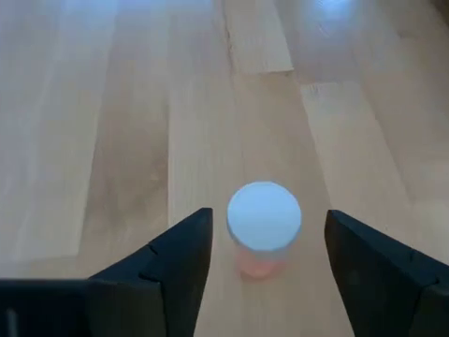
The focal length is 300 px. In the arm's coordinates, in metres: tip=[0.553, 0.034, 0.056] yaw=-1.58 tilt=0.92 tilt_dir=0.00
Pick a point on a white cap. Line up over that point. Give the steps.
White cap: at (264, 217)
Spot straight below the gripper: (271, 224)
Gap right in the picture ≈ -0.003 m
Gap up in the picture ≈ 0.000 m
Picture right, in the arm's axes = (cos(yaw), sin(yaw)) = (cos(-1.58), sin(-1.58)) = (-0.009, -1.000)
Picture up, in the arm's axes = (-sin(yaw), cos(yaw)) = (1.000, -0.009)
Move = gap right · picture right + gap up · picture up = -0.003 · (-0.009, -1.000) + 0.000 · (1.000, -0.009) = (0.000, 0.003) m
Goal = tip + move = (0.553, 0.034) + (0.000, 0.003) = (0.553, 0.037) m
Distance to move = √(0.000² + 0.003²) = 0.003 m
Lined up before the move (within 0.02 m)? 0.003 < 0.02, so yes
